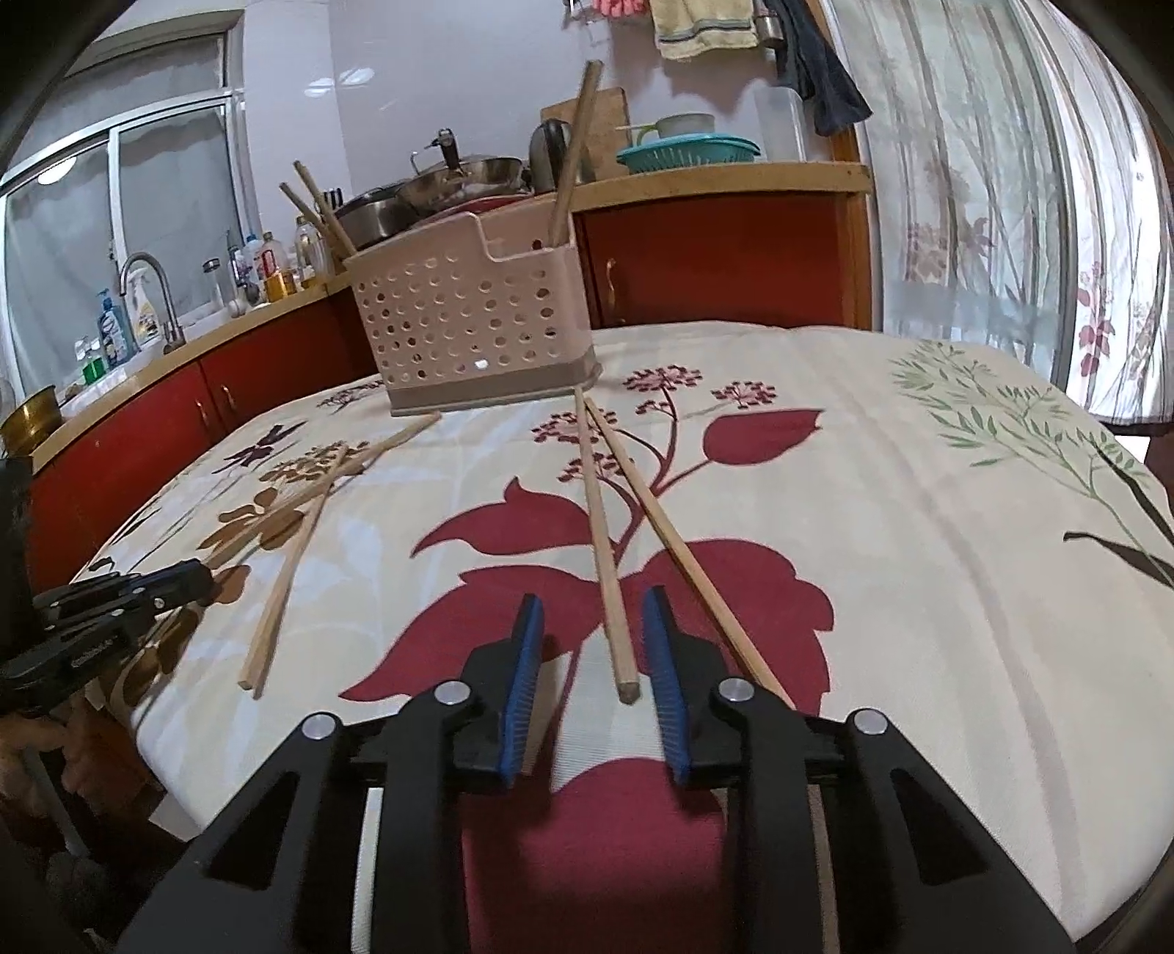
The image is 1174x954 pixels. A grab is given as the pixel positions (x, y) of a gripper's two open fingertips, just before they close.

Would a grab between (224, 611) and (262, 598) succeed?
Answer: No

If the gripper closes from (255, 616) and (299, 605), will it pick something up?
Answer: Yes

